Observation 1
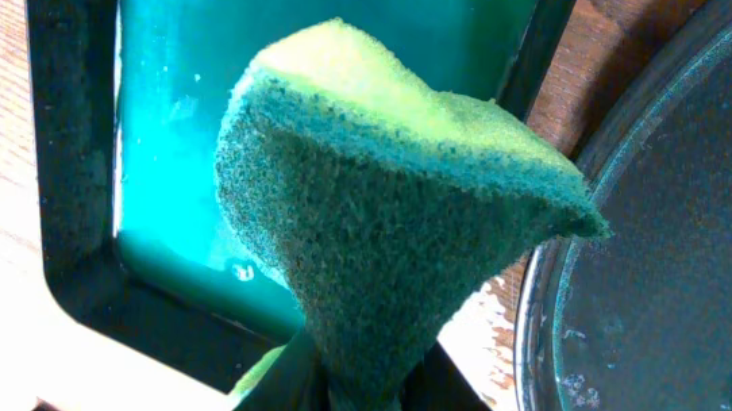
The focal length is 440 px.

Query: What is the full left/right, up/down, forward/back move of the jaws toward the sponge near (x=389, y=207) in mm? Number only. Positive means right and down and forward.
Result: (4, -42, -18)
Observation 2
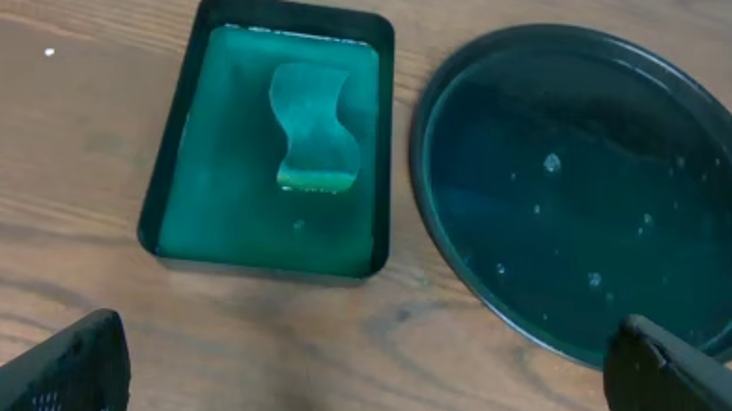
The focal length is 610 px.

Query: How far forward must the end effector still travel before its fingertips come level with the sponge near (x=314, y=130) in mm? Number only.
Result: 398
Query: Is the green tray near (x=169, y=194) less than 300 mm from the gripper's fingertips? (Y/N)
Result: N
